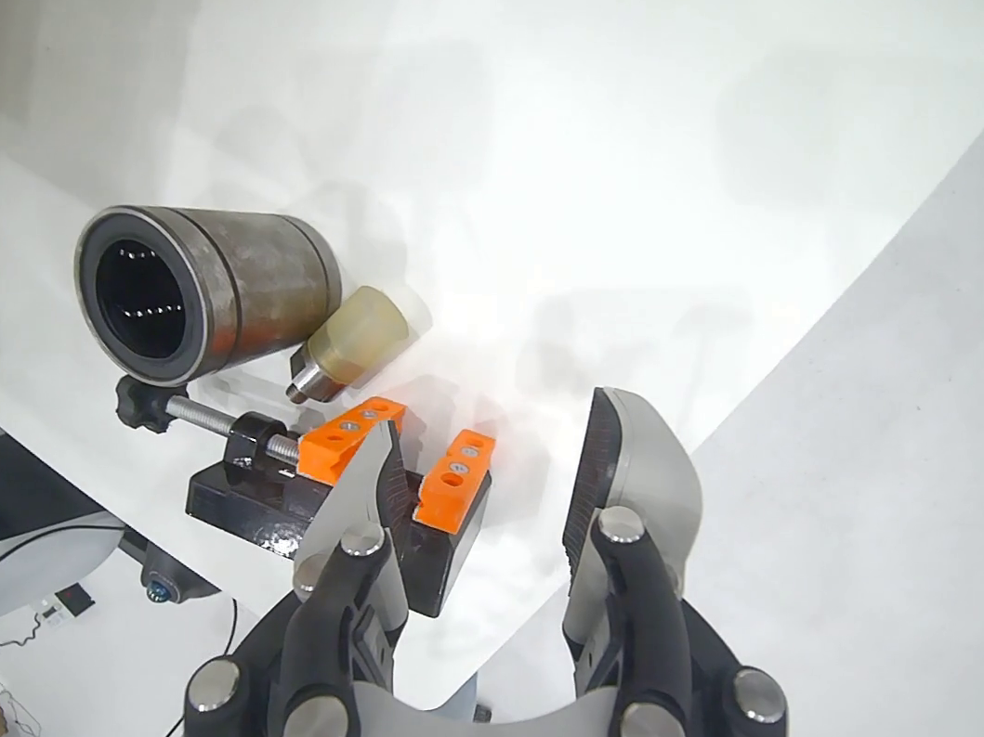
### Jaw opening for the grey steel cylinder?
[1] 0.030m [2] 0.048m
[2] 0.048m

### How far is the grey steel cylinder from where the picture was taken?
[1] 0.119m [2] 0.382m [3] 0.213m
[1] 0.119m

